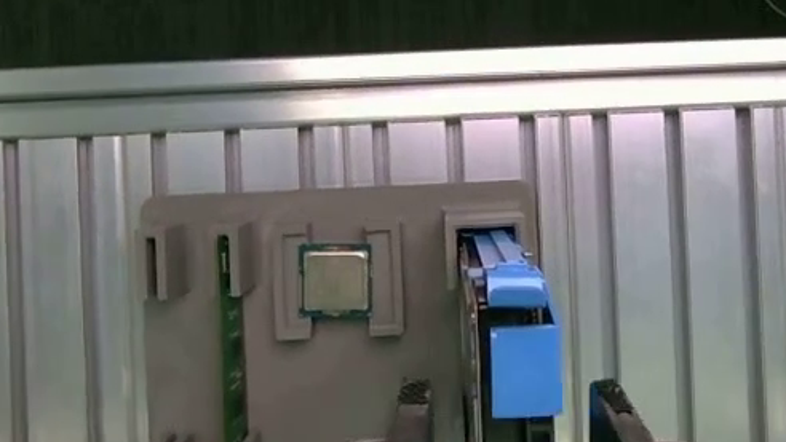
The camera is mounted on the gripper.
Prompt: How far should the jaws open to grab the processor chip? Tell me briefly.
Response: The processor chip: about 0.035 m.

Prompt: From this vantage point, how far off is the processor chip? Tell me briefly.
Response: It's 0.317 m away.

